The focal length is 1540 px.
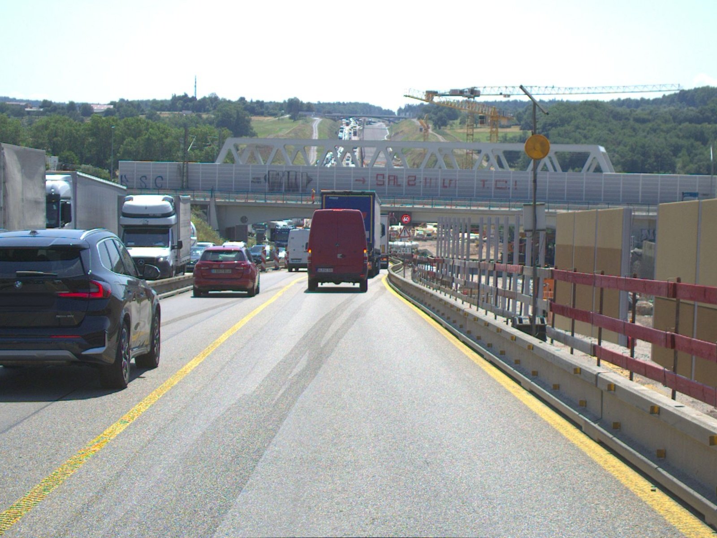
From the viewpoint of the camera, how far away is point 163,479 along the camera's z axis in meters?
9.73

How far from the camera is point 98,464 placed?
34.0 feet

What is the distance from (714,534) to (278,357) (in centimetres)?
1223

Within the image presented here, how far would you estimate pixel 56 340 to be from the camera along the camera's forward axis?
14107 mm

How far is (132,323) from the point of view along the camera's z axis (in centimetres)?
1530

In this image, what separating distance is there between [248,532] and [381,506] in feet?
3.49

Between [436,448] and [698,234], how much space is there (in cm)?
2786

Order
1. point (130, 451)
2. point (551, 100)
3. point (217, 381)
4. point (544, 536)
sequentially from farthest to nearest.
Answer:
1. point (551, 100)
2. point (217, 381)
3. point (130, 451)
4. point (544, 536)

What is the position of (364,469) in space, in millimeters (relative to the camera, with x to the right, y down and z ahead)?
(42, 1337, 10317)

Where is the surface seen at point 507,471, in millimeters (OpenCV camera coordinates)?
(1003, 1355, 10325)

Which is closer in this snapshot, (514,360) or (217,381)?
(217,381)

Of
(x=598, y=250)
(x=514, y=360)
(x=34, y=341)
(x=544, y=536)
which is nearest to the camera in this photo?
(x=544, y=536)

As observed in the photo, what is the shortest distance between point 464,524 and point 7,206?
20564 mm

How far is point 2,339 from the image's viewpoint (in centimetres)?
1410

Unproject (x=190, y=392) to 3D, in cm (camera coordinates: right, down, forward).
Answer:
(-167, 122, 1526)

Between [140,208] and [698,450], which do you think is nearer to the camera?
[698,450]

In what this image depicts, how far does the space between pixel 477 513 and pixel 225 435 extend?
3734 millimetres

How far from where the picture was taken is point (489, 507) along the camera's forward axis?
28.9 ft

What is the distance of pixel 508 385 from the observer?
16441 mm

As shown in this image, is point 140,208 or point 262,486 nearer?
point 262,486

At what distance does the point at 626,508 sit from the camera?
890 cm

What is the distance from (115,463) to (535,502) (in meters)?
3.02

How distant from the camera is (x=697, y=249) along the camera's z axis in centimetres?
3810
